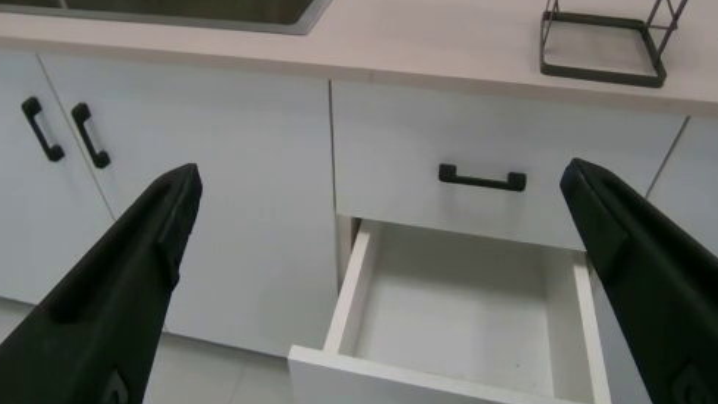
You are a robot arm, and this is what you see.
Prompt: depth from camera for point x=708, y=357
A rough figure will do. Write numbers in words.
Response: Eighty millimetres

Prompt: I want to know how far point x=171, y=156 is from the camera. A rough figure will do. Write numbers in words.
Response: Six hundred sixty-eight millimetres

Prompt: How far apart are point x=708, y=357 and point x=15, y=9 in real space, point to point? A rough figure will do. Write numbers in words.
Response: Eight hundred twenty-two millimetres

Prompt: How far off is point x=226, y=188 from whoever took this picture? A rough figure will do. Write numbers in words.
Response: Six hundred eighty-eight millimetres

Prompt: depth from camera for point x=188, y=370
A rough figure will do. Write numbers in words.
Response: One thousand thirty-five millimetres

Prompt: Quick one: depth of point x=15, y=9? A rough figure will do. Write numbers in words.
Response: Six hundred forty-six millimetres

